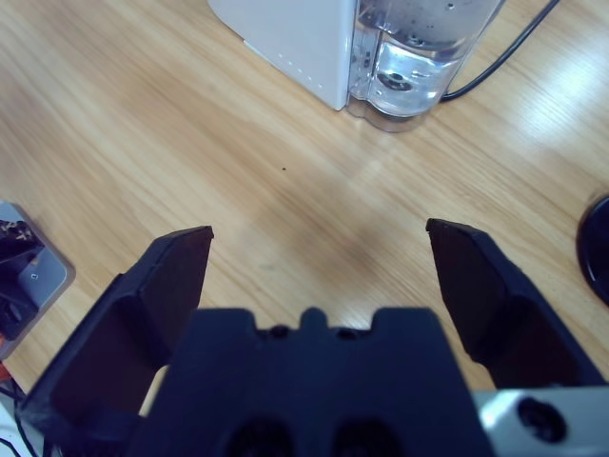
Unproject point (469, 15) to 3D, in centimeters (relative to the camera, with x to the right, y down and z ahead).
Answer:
(8.2, -11.9, 14.5)

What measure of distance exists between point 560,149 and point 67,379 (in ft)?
1.162

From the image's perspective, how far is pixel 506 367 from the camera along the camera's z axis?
7.7cm

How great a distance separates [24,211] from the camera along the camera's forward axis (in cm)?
26.7

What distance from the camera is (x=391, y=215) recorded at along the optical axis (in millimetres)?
249

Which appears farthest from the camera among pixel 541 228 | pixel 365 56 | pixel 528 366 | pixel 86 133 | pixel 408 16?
pixel 86 133

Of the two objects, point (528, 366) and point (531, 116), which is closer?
point (528, 366)

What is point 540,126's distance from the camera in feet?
0.837

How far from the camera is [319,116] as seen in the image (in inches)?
10.54

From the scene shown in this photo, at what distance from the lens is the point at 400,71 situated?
194 mm

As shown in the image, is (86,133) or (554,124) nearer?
(554,124)

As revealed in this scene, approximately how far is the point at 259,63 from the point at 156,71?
0.106 meters

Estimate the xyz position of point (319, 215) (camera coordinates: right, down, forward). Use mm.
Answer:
(6, -24, 252)

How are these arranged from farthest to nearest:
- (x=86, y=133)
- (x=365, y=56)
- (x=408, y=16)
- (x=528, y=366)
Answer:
(x=86, y=133) → (x=365, y=56) → (x=408, y=16) → (x=528, y=366)

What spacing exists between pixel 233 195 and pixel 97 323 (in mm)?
206

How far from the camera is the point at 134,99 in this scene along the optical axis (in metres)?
0.281

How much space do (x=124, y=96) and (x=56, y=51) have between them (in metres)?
0.111

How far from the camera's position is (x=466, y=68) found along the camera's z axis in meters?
0.267

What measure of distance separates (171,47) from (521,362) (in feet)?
1.231

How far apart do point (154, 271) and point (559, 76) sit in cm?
37.4

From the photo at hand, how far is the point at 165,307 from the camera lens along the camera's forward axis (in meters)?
0.083

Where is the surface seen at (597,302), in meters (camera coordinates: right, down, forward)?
(0.237, 0.050, 0.229)

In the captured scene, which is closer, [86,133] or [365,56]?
[365,56]
